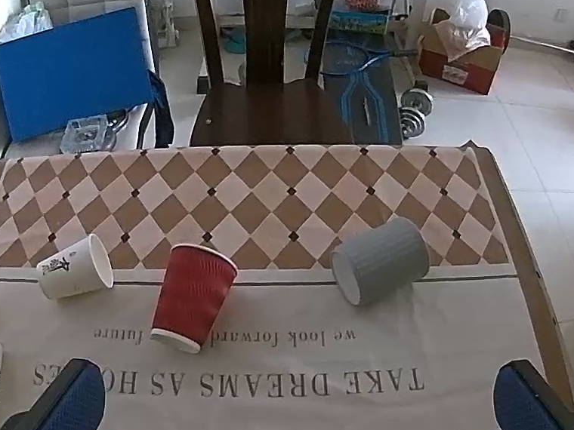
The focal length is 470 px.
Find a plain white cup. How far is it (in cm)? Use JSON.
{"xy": [78, 270], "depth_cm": 53.2}
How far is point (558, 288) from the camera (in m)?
1.453
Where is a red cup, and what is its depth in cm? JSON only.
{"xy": [199, 277], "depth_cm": 51.9}
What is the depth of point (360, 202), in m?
0.690
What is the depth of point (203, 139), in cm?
124.3
